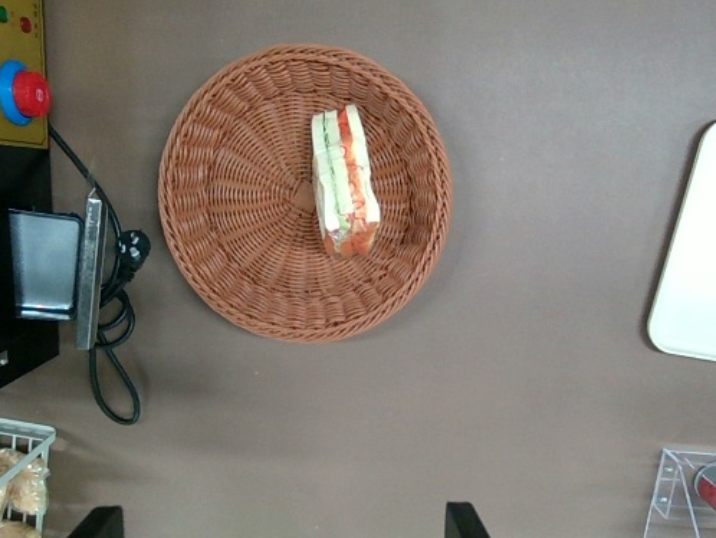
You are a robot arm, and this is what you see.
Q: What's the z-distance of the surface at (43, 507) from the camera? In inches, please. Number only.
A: 25.0
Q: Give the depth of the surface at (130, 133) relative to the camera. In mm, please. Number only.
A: 602
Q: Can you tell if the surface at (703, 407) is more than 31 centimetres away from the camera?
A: Yes.
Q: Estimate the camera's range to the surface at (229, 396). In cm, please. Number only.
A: 64.6
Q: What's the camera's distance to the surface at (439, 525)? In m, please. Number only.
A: 0.668
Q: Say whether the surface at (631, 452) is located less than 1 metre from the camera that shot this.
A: Yes.
